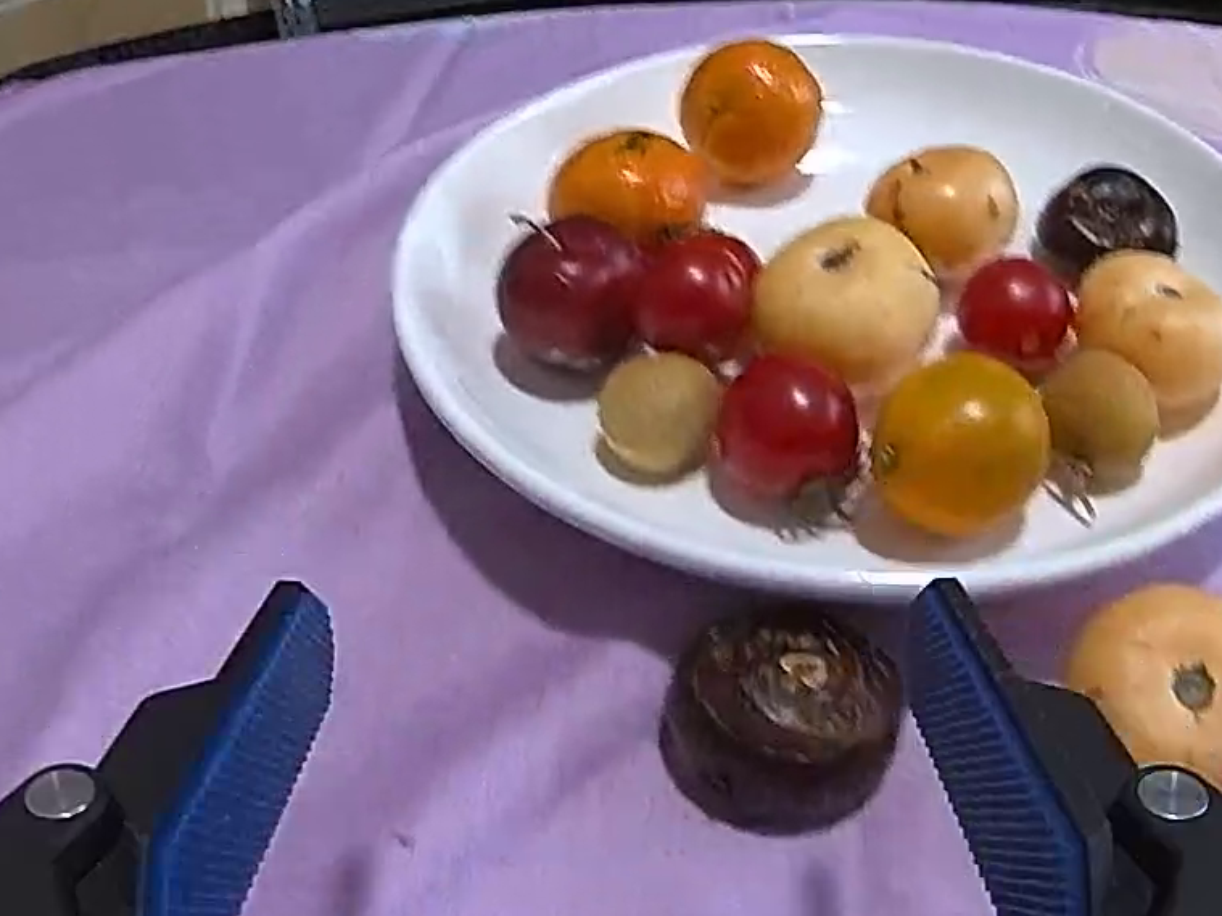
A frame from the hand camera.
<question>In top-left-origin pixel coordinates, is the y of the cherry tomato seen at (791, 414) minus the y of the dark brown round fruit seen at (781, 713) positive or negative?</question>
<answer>negative</answer>
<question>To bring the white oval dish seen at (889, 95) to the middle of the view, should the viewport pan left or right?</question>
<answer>right</answer>
